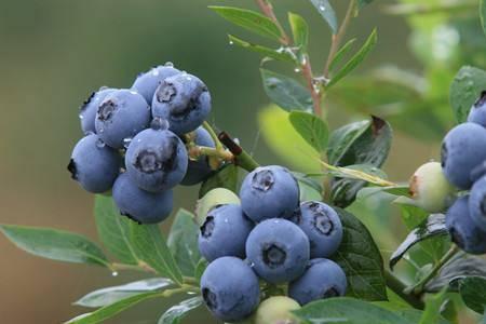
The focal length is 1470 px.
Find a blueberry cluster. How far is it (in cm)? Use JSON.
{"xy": [144, 142], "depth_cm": 34.6}
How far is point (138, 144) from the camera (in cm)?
34.6
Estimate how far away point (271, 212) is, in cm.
34.2
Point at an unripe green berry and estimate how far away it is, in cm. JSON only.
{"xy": [431, 188], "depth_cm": 33.1}
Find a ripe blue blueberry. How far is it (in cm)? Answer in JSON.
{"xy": [156, 159], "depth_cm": 34.4}
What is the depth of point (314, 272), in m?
0.343
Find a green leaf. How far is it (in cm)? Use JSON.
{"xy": [122, 292], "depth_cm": 41.7}
